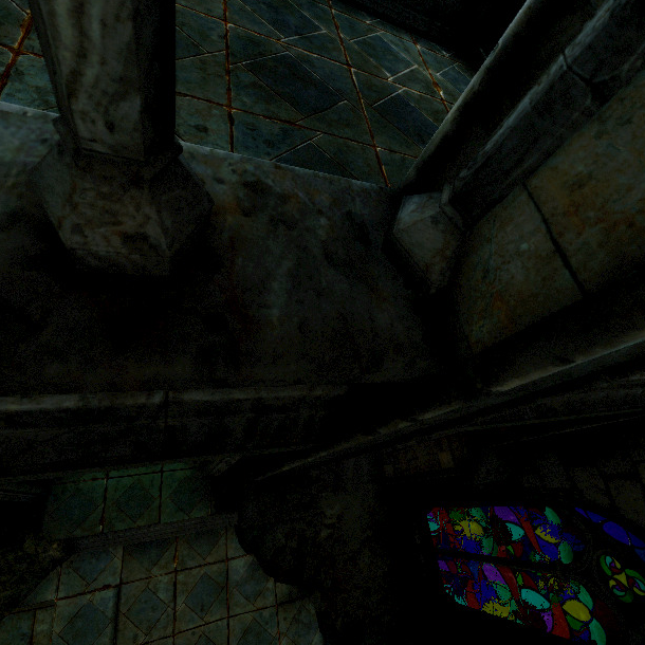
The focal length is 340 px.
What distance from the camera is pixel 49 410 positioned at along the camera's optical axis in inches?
48.0

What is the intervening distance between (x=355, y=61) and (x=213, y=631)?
328 inches

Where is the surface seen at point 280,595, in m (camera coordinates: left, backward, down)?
(0.72, -5.83, 4.73)

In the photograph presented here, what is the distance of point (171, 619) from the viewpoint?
5186mm

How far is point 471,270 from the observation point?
3.19 ft

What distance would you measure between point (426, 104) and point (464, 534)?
8769 millimetres

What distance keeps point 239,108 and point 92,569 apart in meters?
6.61

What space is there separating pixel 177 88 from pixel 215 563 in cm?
669

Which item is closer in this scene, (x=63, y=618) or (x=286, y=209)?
(x=286, y=209)

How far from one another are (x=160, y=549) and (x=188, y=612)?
3.42 ft

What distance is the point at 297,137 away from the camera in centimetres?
290

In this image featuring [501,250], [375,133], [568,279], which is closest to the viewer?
[568,279]

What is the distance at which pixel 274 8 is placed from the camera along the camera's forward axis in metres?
3.86

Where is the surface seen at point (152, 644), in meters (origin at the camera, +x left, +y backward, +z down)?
(2.53, -5.00, 4.79)

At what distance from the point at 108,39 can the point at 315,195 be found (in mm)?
748

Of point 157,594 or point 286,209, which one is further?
point 157,594

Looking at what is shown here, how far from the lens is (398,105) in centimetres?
387

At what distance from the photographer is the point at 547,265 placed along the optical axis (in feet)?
2.53

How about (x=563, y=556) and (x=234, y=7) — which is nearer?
(x=234, y=7)

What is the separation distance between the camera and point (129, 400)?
1291 millimetres

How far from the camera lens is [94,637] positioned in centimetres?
478

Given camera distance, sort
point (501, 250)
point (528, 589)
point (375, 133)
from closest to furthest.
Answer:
point (501, 250), point (375, 133), point (528, 589)

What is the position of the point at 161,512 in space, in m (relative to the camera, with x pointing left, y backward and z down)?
(2.68, -5.58, 3.15)
